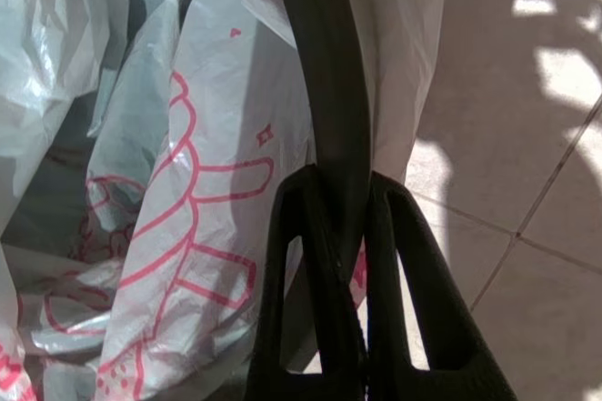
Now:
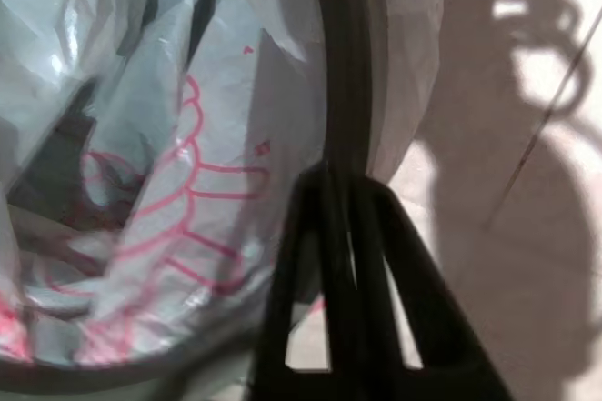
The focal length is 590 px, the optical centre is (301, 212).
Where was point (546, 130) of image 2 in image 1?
[587, 134]
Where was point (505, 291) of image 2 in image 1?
[536, 303]
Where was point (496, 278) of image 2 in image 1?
[527, 290]
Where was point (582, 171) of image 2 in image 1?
out of view
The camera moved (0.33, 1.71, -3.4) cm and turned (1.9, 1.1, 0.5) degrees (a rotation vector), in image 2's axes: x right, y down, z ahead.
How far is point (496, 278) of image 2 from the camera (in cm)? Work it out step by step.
Match in image 1: (527, 290)
Lens distortion: small
With the camera's turn undone = (527, 290) rotated by (-1.9, -1.1, -0.5) degrees = (516, 307)
Shift in y = 307 - 278 = 29 px
Pixels from centre = 307 - 212 = 95 px
Depth = (focal length * move down - pixels from centre * move ahead) / shift = (590 * 1.71 - 95 * (-3.4)) / 29 = (1008.9 - (-323)) / 29 = 1331.9 / 29 = 45.9 cm
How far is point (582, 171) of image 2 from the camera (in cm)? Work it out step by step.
Match in image 1: out of view, so can't triangulate
Estimated depth ≈ 40.6 cm
